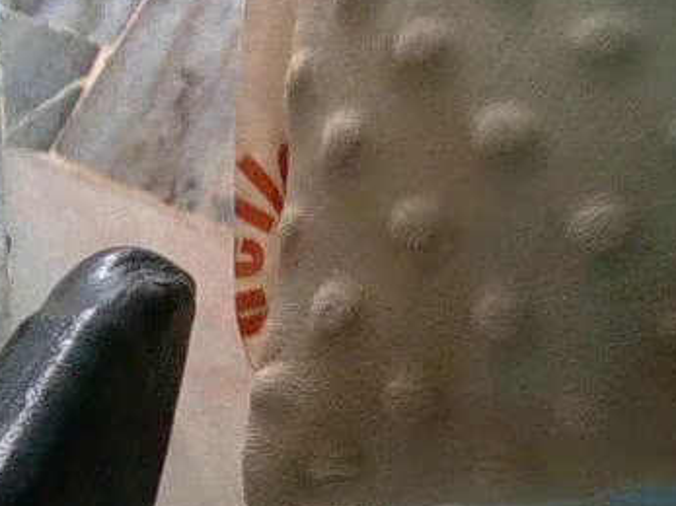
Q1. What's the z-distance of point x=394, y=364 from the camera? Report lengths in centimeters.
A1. 10.7

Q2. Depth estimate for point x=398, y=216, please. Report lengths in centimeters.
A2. 10.8

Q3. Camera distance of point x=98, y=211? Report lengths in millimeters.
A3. 598

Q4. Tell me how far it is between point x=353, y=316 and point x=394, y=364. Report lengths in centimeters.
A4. 0.9

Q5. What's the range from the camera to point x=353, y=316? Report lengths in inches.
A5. 4.3

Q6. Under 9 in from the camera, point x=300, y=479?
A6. yep

